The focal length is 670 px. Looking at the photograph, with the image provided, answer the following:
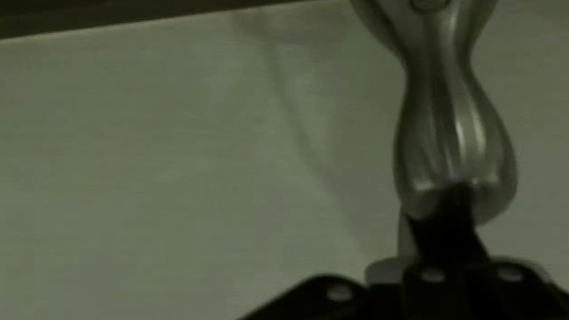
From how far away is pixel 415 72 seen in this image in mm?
172

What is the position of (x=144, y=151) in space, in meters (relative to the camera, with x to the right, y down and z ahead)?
(-0.071, -0.004, 0.344)

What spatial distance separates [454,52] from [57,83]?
0.801 feet

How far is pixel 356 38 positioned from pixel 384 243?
0.10 meters

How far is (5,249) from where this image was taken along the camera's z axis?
356 millimetres

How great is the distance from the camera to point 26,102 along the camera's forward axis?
35.9 centimetres

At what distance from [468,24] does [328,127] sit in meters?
0.14

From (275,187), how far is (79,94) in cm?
11.5

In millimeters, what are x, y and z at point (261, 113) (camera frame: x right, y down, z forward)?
(-11, -23, 333)

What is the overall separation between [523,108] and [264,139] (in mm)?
124

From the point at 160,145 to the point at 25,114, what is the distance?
0.251 feet

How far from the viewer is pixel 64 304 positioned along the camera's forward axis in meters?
0.35

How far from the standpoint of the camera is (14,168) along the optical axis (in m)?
0.36

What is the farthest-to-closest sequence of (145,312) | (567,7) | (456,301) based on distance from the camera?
(145,312), (567,7), (456,301)

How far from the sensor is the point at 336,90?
1.070 feet

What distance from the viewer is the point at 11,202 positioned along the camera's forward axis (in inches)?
14.06

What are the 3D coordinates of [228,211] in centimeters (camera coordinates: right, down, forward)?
(-2.8, 2.6, 33.4)

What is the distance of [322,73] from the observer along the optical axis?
0.33 m

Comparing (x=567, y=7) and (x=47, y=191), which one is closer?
(x=567, y=7)

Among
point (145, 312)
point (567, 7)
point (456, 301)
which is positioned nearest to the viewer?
point (456, 301)

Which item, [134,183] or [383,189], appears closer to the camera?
[383,189]

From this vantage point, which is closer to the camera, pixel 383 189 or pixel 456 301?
pixel 456 301

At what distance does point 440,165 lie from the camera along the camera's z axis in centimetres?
14.9
